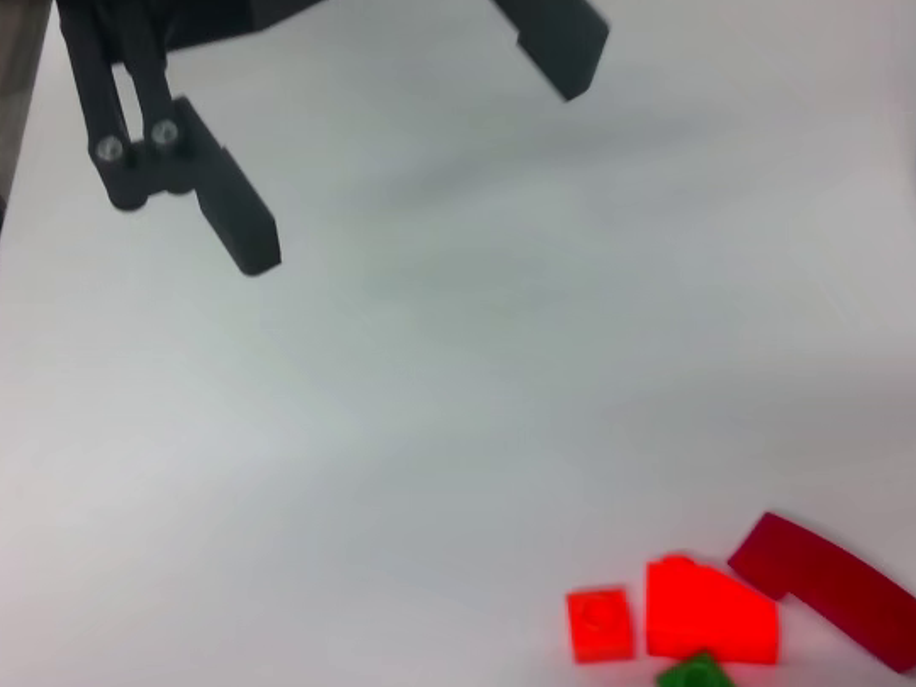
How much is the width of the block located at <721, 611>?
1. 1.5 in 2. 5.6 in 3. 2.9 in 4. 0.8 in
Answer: 4.
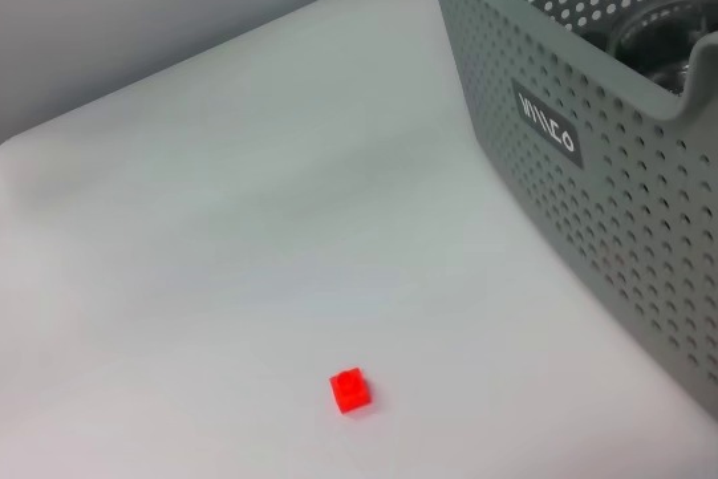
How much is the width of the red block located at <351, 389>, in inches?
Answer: 0.7 in
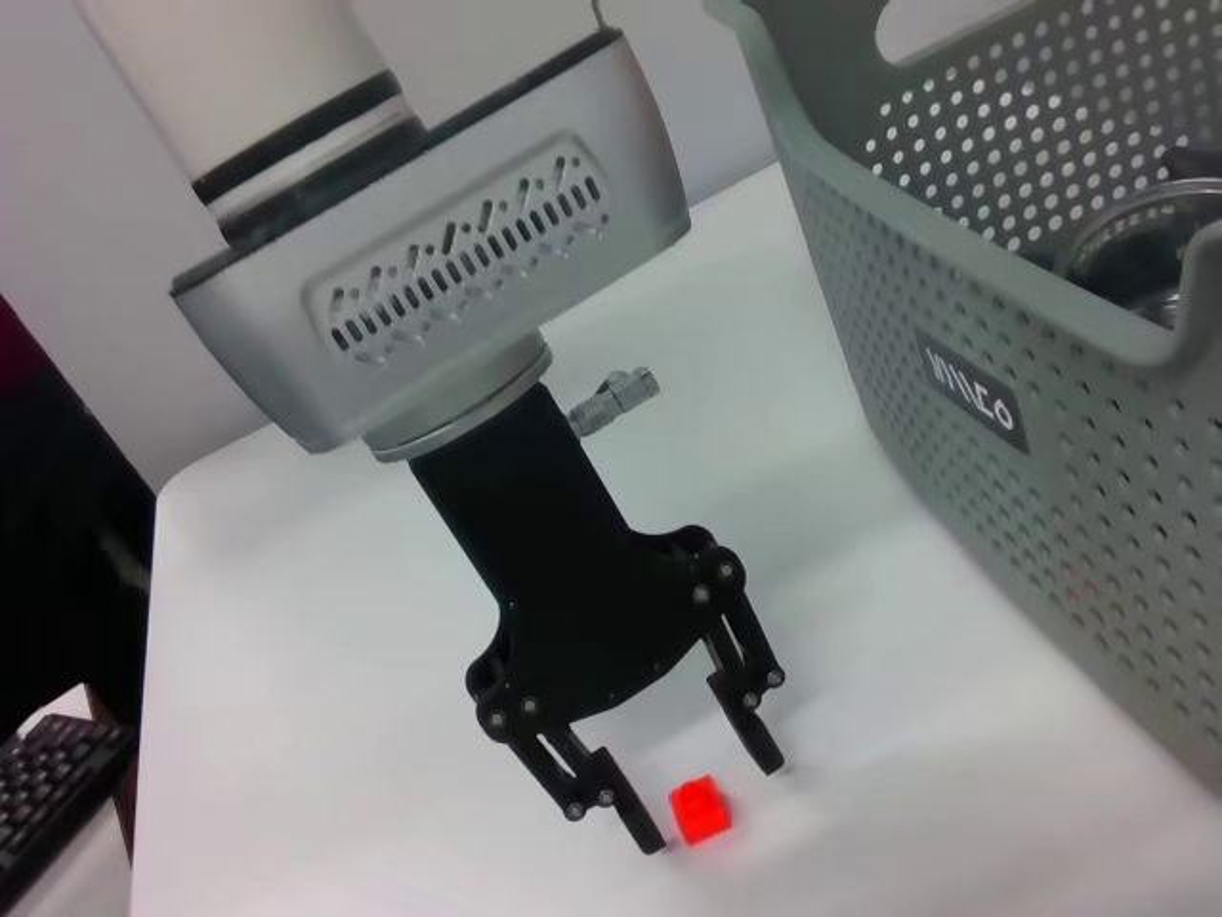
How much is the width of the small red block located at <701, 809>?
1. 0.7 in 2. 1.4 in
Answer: 1.
